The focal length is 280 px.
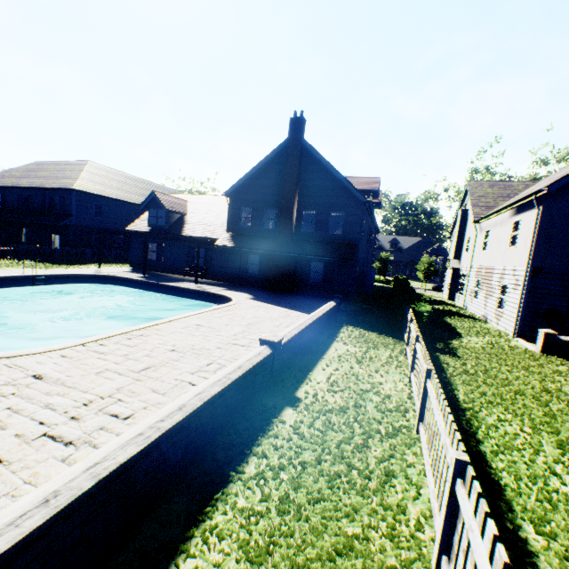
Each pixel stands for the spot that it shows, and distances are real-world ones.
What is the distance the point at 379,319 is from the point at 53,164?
139 feet

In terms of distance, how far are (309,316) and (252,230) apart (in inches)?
531

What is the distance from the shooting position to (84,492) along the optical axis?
7.93ft

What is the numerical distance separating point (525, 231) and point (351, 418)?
14749 millimetres

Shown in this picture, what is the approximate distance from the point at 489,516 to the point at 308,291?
1731 centimetres

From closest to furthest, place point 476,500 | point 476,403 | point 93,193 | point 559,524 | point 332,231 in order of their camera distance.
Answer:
point 476,500
point 559,524
point 476,403
point 332,231
point 93,193

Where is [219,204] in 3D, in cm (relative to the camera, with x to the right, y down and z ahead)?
(-622, -766, 2709)

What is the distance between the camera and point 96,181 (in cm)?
3184

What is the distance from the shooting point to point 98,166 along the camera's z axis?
34625mm

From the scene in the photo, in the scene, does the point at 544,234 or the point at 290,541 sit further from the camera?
the point at 544,234

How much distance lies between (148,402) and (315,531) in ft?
11.5

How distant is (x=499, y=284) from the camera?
1650 centimetres

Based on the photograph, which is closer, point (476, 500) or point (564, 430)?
point (476, 500)

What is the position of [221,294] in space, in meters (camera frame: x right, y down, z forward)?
(-3.79, 0.62, 17.20)

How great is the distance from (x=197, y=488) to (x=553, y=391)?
30.6 ft

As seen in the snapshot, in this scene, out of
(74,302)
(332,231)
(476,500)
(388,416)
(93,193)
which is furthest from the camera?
(93,193)

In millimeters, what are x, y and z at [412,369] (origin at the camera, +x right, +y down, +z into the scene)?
(3272, 2178, 7297)

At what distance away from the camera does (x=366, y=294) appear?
24984mm

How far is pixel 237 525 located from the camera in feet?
10.2

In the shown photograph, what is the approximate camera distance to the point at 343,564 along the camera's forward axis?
9.16ft

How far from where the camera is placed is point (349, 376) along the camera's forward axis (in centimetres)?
714

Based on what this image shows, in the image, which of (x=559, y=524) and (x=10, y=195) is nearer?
(x=559, y=524)

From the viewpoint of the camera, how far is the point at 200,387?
13.8 feet
